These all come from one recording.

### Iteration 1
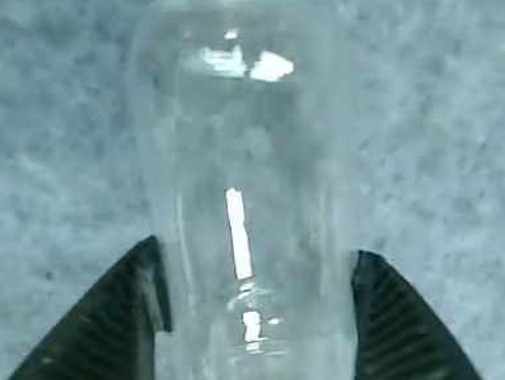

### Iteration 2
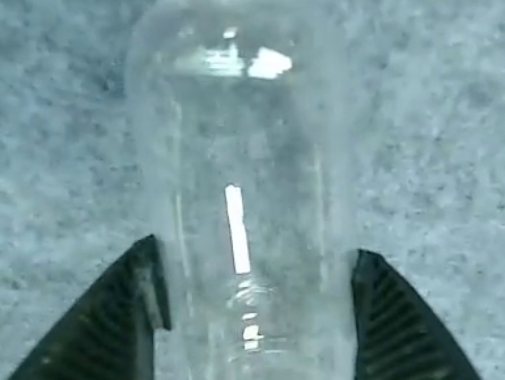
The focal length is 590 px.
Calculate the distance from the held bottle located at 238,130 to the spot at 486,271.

Approximately 7.0 cm

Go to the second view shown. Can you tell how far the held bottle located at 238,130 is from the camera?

Approximately 12.1 cm

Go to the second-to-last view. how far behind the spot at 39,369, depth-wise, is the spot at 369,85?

Approximately 3.7 cm

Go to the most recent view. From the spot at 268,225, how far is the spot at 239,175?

Approximately 1.3 cm

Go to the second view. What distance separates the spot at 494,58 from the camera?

Approximately 12.0 cm

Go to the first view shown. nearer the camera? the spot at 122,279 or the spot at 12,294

The spot at 122,279

